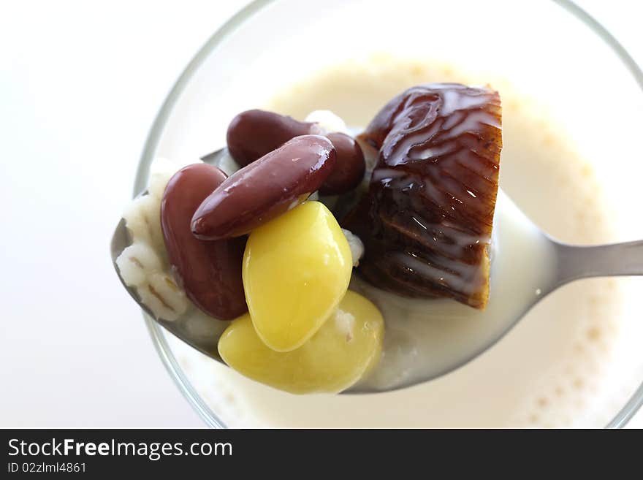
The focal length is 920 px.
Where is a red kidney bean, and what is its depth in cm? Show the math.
Position in the image: (197, 254)
Endpoints: (178, 171), (223, 318)
Apparent span = sqrt((223 - 178)**2 + (318 - 171)**2) = 154 px
Real span ~ 1.7 cm
Distance = focal length * real span / apparent span = 920 * 1.7 / 154 = 10.2 cm
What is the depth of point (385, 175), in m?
0.11
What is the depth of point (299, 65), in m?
0.14
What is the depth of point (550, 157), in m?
0.14
